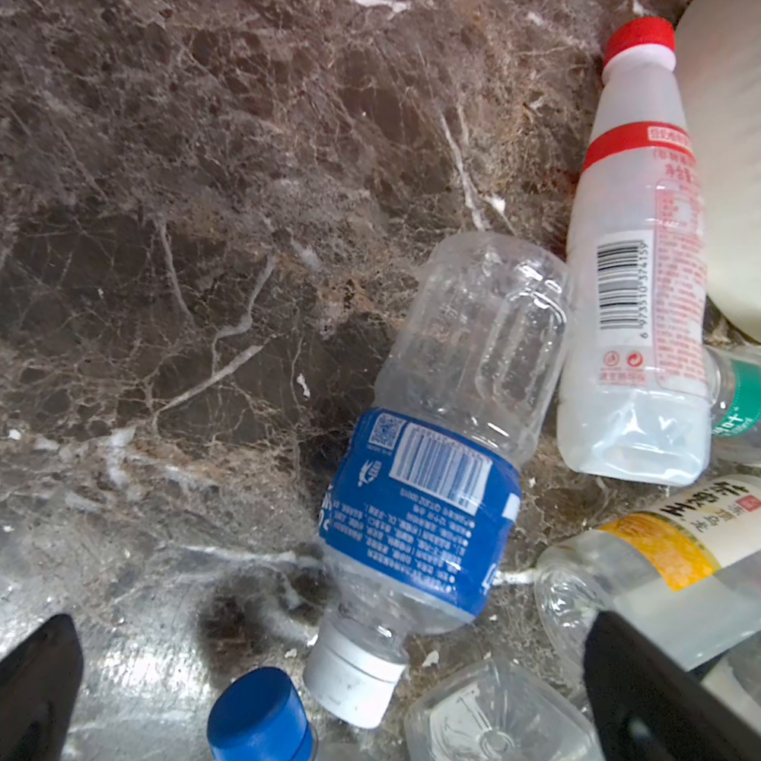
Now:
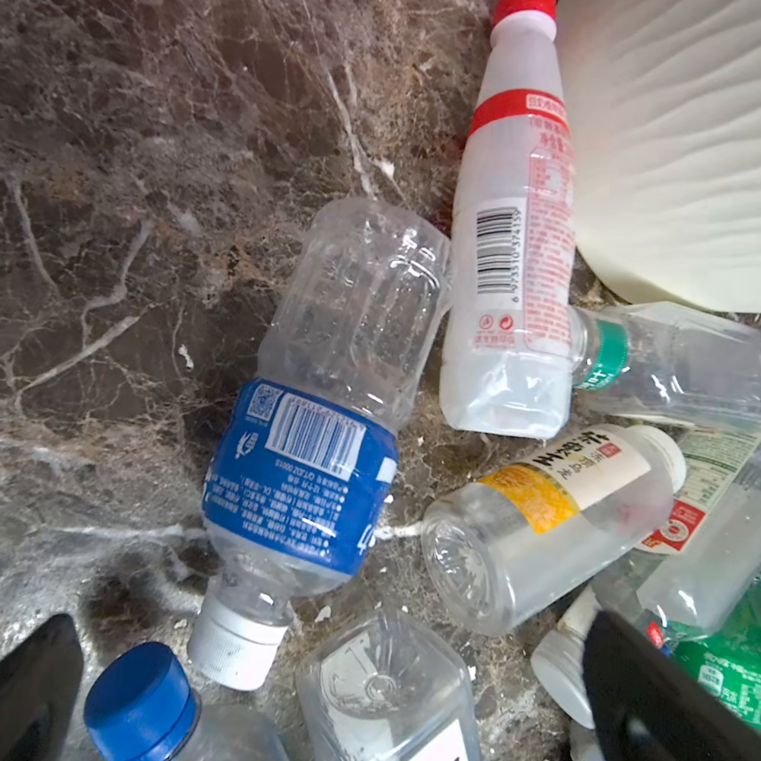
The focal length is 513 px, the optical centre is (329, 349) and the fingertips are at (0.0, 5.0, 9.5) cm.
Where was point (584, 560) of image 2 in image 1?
[724, 627]
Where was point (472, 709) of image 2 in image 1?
out of view
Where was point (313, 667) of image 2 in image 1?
[421, 714]
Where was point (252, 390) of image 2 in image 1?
[372, 418]
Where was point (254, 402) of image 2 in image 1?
[376, 430]
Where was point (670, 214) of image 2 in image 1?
out of view
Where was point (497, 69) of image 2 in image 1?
[612, 103]
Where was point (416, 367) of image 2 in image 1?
[542, 401]
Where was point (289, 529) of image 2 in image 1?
[415, 560]
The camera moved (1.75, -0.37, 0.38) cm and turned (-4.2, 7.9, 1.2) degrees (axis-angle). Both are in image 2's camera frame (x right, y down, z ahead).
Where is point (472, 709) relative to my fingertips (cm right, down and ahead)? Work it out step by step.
In image 1: out of view, so can't triangulate
Depth by eye: about 19.7 cm
Right of the camera: about 5.5 cm
Down from the camera: about 13.0 cm
Offset = (right, down, depth) - fingertips = (5.5, 13.0, 19.7) - (0.0, 5.0, 9.5) = (5.5, 8.0, 10.2) cm
Would the fingertips close on that exact spot? no
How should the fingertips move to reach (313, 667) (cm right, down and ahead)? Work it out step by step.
In image 1: (421, 714)
Lens distortion: small
Corrected for the turn = (421, 714) rotated by (4.2, -7.9, -1.2) degrees = (353, 654)
Parallax in x = 353 - 313 = 40 px
Pixels from centre = 353 - 329 = 24 px
Depth = (focal length * move right - pixels from centre * move ahead) / parallax = (513 * 1.75 - 24 * 0.38) / 40 = (897.75 - 9.12) / 40 = 888.63 / 40 = 22.2 cm
Right of the camera: about -0.7 cm
Down from the camera: about 12.9 cm
Offset = (right, down, depth) - fingertips = (-0.7, 12.9, 22.2) - (0.0, 5.0, 9.5) = (-0.7, 7.9, 12.7) cm
Would the fingertips close on that exact spot? no
